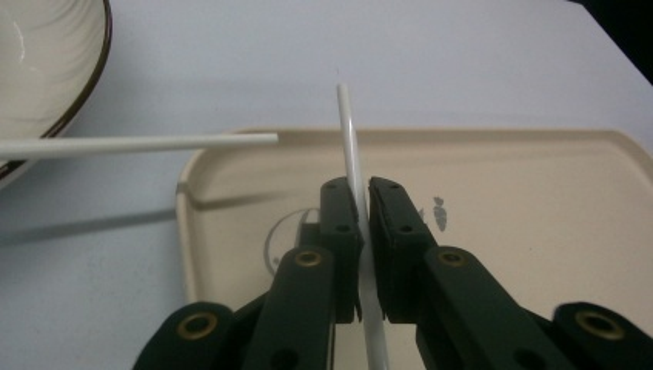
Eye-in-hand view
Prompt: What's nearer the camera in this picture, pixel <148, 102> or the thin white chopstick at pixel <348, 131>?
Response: The thin white chopstick at pixel <348, 131>

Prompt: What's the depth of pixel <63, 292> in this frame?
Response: ~4.0 inches

